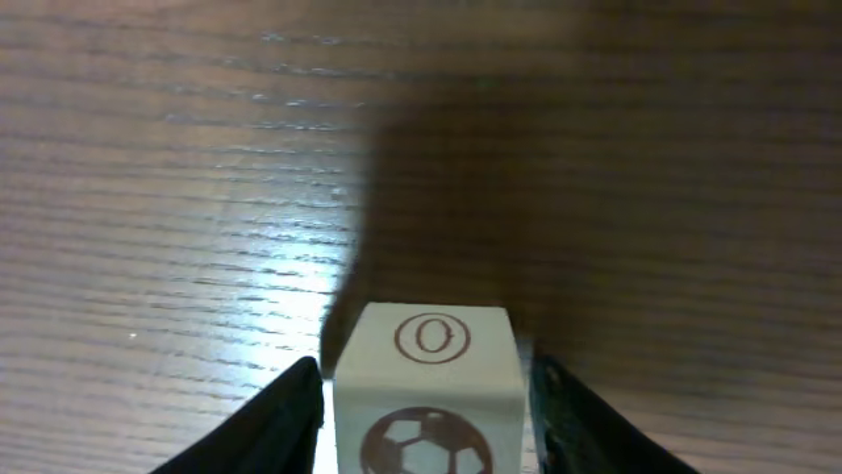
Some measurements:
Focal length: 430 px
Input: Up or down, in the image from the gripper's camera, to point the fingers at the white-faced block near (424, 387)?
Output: Up
